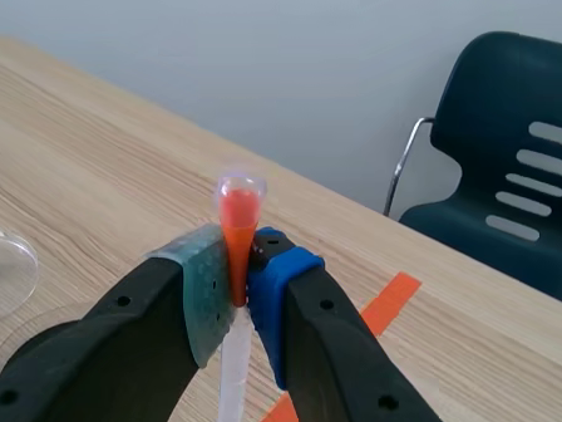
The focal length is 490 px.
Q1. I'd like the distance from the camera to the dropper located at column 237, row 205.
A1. Around 94 mm.

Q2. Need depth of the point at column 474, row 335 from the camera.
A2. Around 332 mm.

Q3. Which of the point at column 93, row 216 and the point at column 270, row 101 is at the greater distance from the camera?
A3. The point at column 270, row 101.

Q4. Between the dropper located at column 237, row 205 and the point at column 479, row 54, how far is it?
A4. Around 900 mm.

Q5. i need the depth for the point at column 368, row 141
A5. Around 1065 mm.

